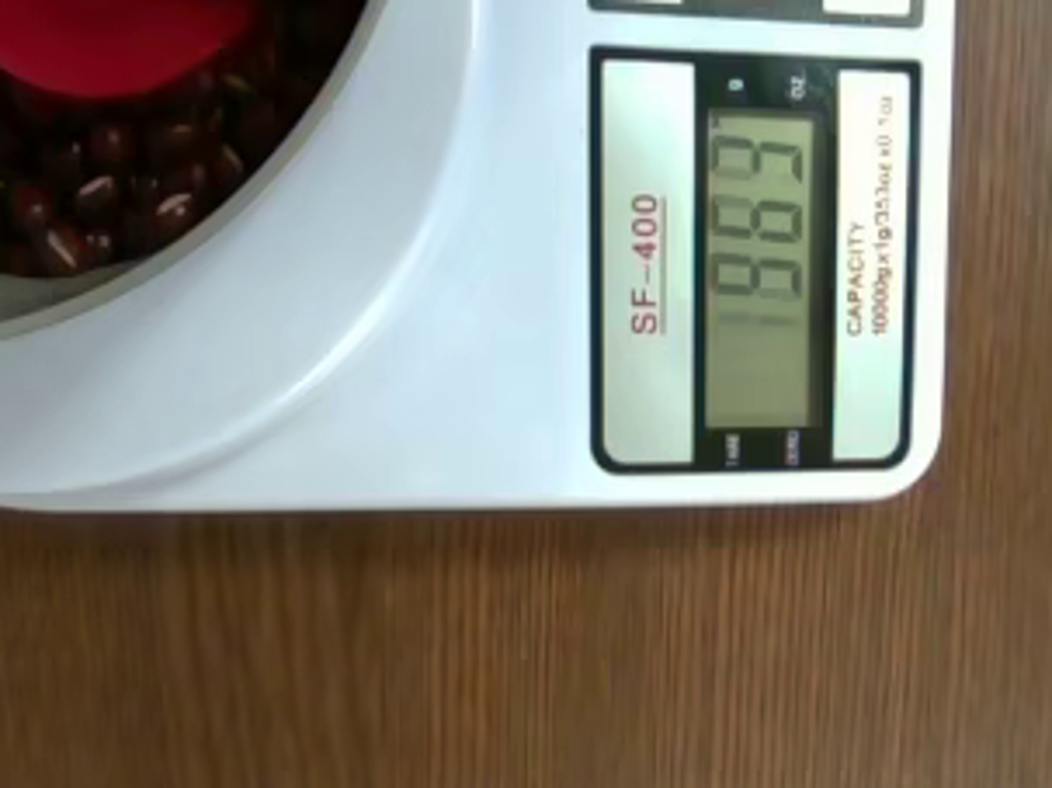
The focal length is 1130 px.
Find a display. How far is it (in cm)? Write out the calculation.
Position in the image: (758, 265)
Opposite edges: (757, 429), (761, 113)
Size in the image = sqrt((761 - 757)^2 + (429 - 113)^2) = 316 px
Real size: about 5.2 cm
Distance = focal length * real size / size in the image = 1130 * 5.2 / 316 = 18.6 cm
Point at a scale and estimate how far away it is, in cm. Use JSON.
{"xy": [564, 282], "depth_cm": 18.3}
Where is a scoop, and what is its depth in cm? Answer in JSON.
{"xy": [64, 36], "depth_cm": 13.5}
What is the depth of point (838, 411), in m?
0.194
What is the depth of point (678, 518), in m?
0.213
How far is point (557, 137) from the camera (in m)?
0.180
